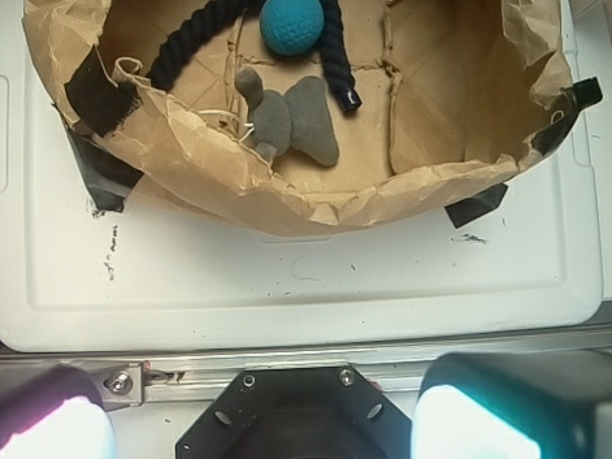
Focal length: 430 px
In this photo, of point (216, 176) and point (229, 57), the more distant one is point (229, 57).
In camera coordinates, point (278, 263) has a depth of 28 centimeters.
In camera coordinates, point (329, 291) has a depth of 28 centimeters.
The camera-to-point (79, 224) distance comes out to 26 centimeters.
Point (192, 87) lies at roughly 28 centimeters from the camera.
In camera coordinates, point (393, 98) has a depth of 29 centimeters.
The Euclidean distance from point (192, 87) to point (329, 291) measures 16 centimeters.
